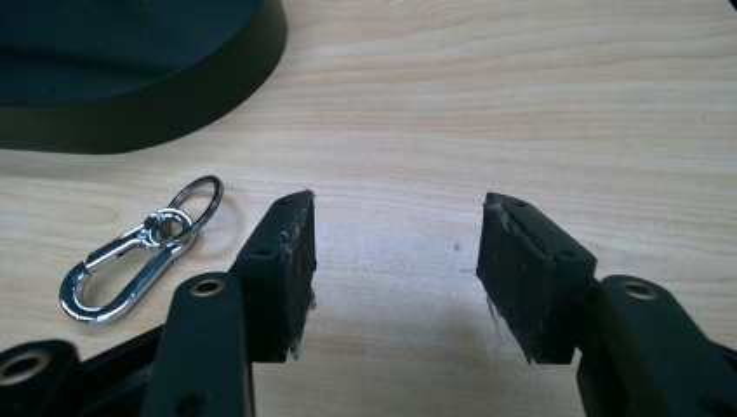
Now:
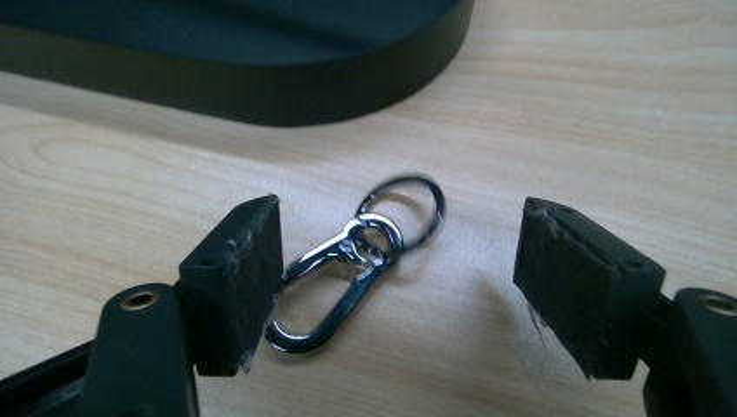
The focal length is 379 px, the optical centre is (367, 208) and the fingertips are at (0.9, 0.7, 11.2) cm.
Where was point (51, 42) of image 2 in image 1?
out of view
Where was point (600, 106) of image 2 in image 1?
[381, 98]
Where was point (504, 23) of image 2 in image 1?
[315, 43]
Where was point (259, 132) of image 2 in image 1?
[100, 160]
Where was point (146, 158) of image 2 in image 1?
[3, 194]
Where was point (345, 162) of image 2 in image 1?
[165, 173]
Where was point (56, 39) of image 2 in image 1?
out of view
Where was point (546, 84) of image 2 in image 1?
[340, 87]
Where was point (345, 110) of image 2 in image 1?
[168, 131]
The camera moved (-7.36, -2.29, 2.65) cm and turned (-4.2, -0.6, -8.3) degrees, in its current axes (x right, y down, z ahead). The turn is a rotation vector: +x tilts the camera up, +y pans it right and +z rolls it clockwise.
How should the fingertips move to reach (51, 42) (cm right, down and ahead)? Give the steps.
Same point in image 1: out of view, so can't triangulate
Depth ≈ 13.3 cm
Right of the camera = (x - centre x) × depth / focal length = (51 - 367) × 13.3 / 379 = -11.1 cm
Down from the camera = (y - centre y) × depth / focal length = (42 - 208) × 13.3 / 379 = -5.8 cm
Offset = (right, down, depth) - fingertips = (-11.1, -5.8, 13.3) - (0.9, 0.7, 11.2) = (-12.0, -6.5, 2.1) cm
Between the fingers? no
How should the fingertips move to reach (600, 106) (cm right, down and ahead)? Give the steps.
Same point in image 1: (381, 98)
Lens distortion: small
Corrected for the turn = (381, 98) rotated by (4.2, 0.6, 8.3) degrees = (404, 71)
Disparity in x = 404 - 600 = -196 px
Pixels from centre = 404 - 367 = 37 px
Depth = (focal length × move right - pixels from centre × move ahead) / disparity = (379 × (-7.36) - 37 × 2.65) / (-196) = (-2789.44 - 98.05) / (-196) = -2887.49 / (-196) = 14.7 cm
Right of the camera = (x - centre x) × depth / focal length = (600 - 367) × 14.7 / 379 = 9.0 cm
Down from the camera = (y - centre y) × depth / focal length = (106 - 208) × 14.7 / 379 = -4.0 cm
Offset = (right, down, depth) - fingertips = (9.0, -4.0, 14.7) - (0.9, 0.7, 11.2) = (8.1, -4.7, 3.5) cm
Between the fingers? no
